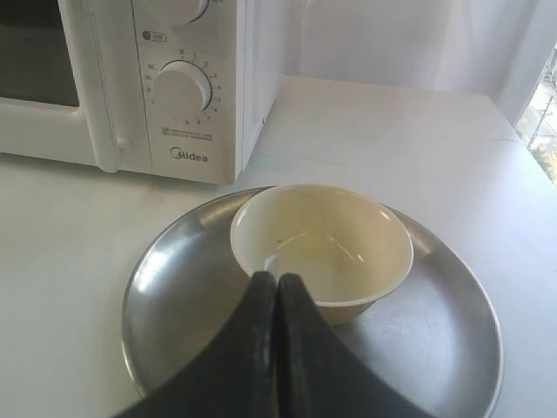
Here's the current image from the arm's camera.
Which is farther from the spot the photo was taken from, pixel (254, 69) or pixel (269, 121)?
pixel (269, 121)
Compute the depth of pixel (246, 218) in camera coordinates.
33 centimeters
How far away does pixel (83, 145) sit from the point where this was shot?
42 centimeters
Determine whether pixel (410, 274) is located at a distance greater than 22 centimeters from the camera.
yes
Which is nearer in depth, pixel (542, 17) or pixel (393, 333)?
pixel (393, 333)
